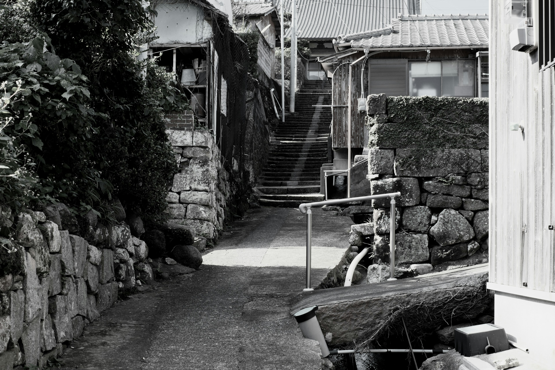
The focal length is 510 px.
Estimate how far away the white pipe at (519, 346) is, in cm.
429.3
